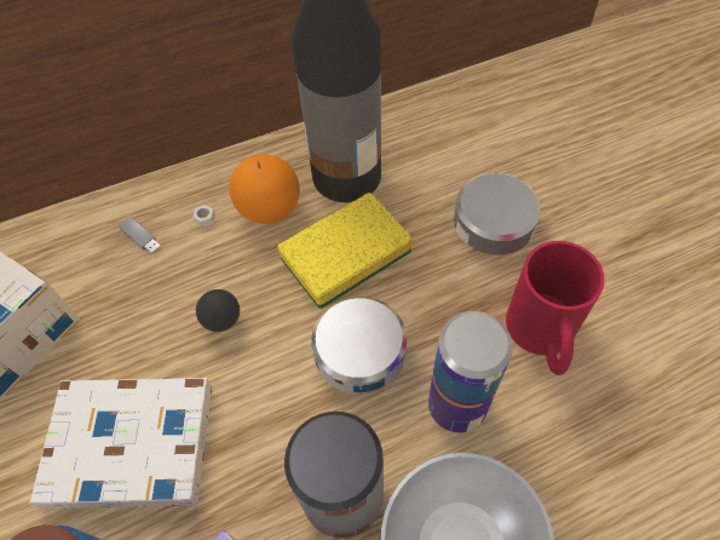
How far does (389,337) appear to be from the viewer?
1.838ft

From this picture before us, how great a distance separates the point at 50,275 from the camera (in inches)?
25.45

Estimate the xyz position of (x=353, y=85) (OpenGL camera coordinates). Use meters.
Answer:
(-0.005, 0.158, -0.546)

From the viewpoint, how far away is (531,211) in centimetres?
62.6

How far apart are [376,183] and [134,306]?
276 millimetres

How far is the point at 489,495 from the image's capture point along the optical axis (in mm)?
508

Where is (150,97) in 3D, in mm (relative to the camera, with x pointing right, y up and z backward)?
(-339, 280, -1050)

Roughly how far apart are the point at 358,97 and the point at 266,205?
14.2cm

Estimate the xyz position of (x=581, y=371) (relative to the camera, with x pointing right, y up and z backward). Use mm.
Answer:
(204, -93, -574)

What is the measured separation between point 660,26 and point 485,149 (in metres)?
0.326

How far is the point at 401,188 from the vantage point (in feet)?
2.265

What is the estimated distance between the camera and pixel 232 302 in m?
0.588

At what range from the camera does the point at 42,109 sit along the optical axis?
3.248 feet

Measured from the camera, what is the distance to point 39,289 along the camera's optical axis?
0.555m

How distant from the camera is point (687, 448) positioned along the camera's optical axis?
0.534 m
